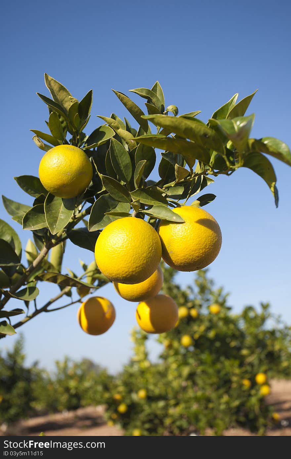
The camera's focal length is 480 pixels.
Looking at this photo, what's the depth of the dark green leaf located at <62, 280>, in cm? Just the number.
70.4

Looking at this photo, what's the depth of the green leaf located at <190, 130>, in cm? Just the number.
48.8

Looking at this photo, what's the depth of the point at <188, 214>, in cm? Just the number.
57.0

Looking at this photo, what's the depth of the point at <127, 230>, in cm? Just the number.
54.4

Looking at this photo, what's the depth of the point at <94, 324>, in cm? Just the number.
79.6

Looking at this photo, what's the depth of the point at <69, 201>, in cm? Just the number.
63.9

